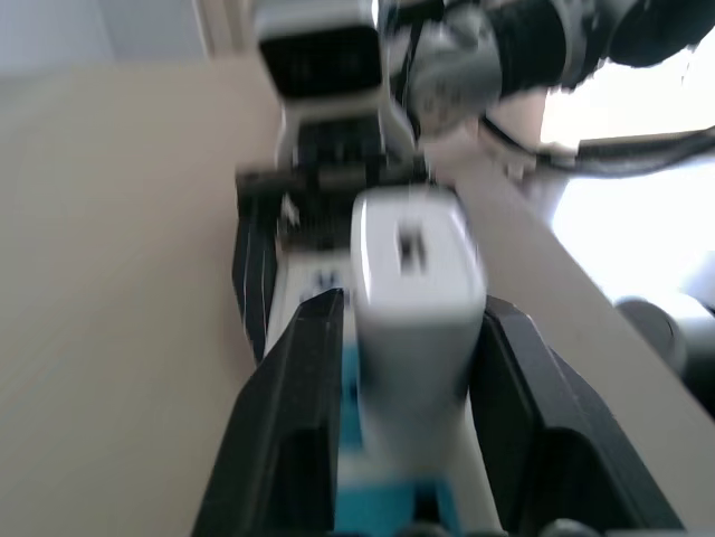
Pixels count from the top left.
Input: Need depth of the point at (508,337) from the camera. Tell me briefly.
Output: From the viewpoint of this photo, the point at (508,337) is 2.9 inches away.
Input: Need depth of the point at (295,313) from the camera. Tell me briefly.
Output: From the viewpoint of this photo, the point at (295,313) is 3.3 inches away.
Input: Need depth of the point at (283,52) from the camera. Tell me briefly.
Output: From the viewpoint of this photo, the point at (283,52) is 5.9 inches away.
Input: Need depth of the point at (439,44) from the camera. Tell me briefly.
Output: From the viewpoint of this photo, the point at (439,44) is 9.5 inches away.
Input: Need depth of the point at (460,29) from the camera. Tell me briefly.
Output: From the viewpoint of this photo, the point at (460,29) is 9.6 inches away.
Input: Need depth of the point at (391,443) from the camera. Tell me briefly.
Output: From the viewpoint of this photo, the point at (391,443) is 3.5 inches away.
